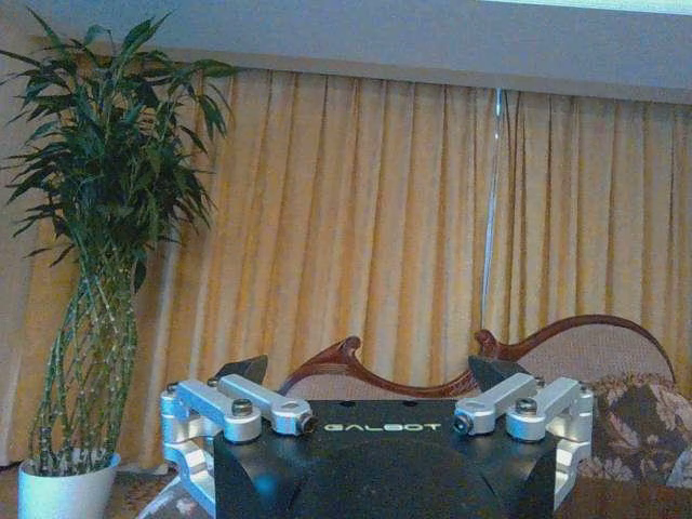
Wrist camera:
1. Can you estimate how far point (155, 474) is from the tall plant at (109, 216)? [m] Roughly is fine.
1.5 m
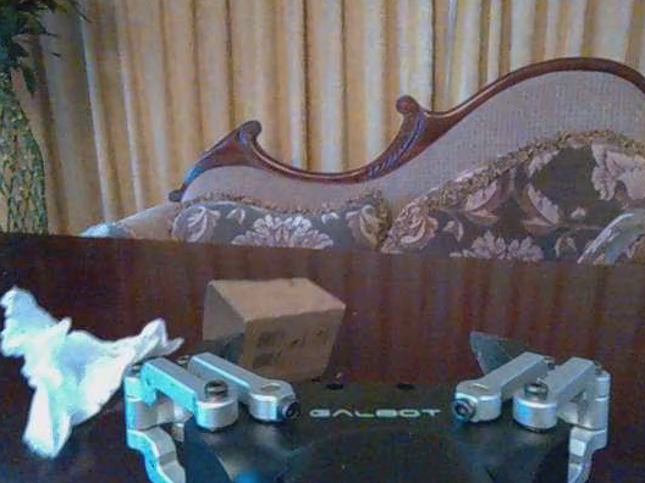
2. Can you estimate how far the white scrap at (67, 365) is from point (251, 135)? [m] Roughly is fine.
1.5 m
